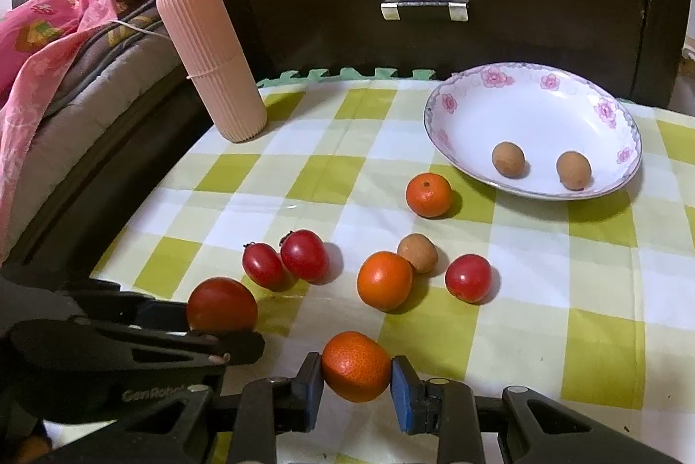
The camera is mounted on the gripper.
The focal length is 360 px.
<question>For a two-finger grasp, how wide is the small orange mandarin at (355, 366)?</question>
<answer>3.0 cm</answer>
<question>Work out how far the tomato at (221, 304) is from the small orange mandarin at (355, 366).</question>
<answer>10.1 cm</answer>
